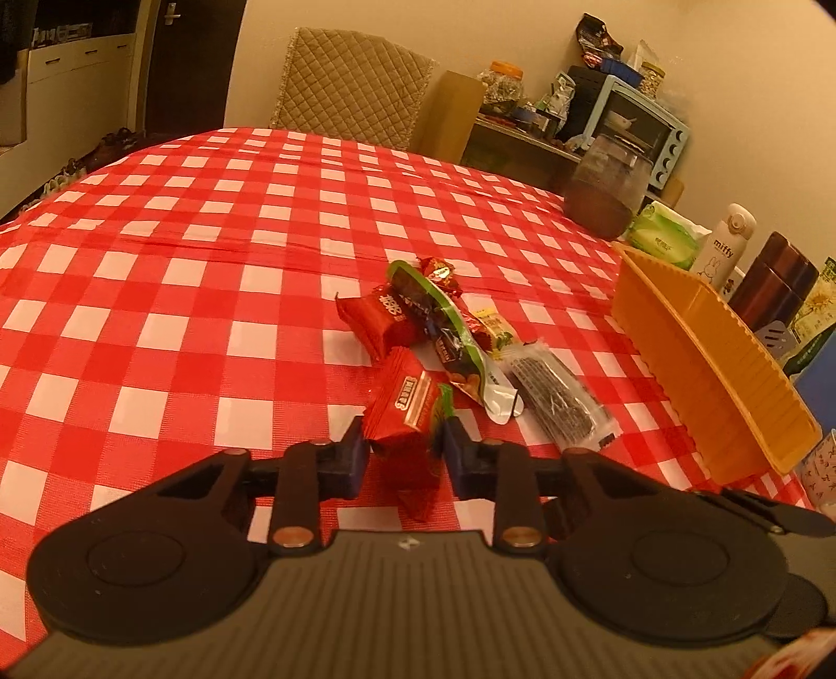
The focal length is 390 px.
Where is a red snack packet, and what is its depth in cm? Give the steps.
Pixel: (407, 409)
Opposite edges: (363, 425), (434, 438)
Apparent size = √((434 - 363)² + (438 - 425)²) = 72 px
Actual size ≈ 2.6 cm
Distance from the camera = focal length × actual size / apparent size = 390 × 2.6 / 72 = 14.1 cm
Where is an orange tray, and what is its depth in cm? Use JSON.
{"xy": [735, 369], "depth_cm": 33.5}
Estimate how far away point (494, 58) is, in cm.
111.9
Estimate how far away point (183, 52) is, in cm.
194.2
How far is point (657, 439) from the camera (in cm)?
24.1
